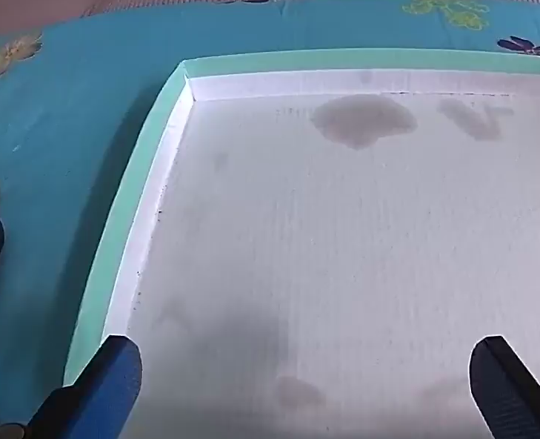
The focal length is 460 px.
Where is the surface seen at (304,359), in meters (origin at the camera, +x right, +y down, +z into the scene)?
(0.013, 0.056, 0.175)

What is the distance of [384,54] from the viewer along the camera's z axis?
10.25 inches

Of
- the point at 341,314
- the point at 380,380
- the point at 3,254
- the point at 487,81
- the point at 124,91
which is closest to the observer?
the point at 380,380

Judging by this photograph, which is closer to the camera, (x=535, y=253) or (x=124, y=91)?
(x=535, y=253)

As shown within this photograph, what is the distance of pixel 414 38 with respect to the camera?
31.9 cm

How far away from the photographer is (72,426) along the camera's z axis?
0.242ft

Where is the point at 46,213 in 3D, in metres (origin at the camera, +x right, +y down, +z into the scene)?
(-0.134, -0.004, 0.249)

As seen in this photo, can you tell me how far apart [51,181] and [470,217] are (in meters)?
0.247

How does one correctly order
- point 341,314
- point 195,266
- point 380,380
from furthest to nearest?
point 195,266 → point 341,314 → point 380,380

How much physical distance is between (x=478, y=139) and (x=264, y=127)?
12.7 centimetres

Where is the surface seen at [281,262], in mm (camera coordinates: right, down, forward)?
(5, 19, 205)

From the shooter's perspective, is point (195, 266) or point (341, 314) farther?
point (195, 266)

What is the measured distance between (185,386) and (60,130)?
8.62 inches

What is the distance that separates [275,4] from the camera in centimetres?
38.3

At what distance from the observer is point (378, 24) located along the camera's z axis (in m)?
0.340

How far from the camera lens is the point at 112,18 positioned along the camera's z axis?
40.9 cm

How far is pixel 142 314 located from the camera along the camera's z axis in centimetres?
19.6

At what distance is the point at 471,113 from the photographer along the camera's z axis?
25.7 centimetres

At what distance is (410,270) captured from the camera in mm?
194

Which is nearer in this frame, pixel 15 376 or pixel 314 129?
pixel 15 376

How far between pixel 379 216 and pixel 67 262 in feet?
0.530

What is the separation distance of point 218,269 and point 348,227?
0.064m

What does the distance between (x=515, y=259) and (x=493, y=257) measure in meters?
0.011
